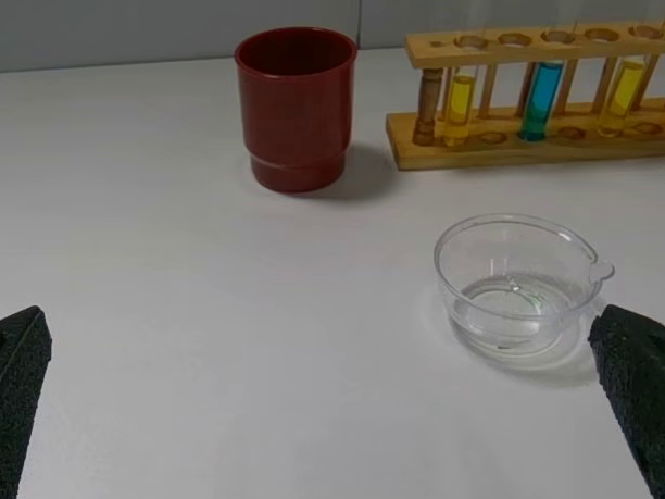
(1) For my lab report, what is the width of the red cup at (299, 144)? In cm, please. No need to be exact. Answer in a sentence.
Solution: The real width of the red cup at (299, 144) is roughly 7 cm.
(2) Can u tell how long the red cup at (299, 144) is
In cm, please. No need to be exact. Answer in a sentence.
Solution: Taking its longest dimension, the red cup at (299, 144) measures about 11 cm.
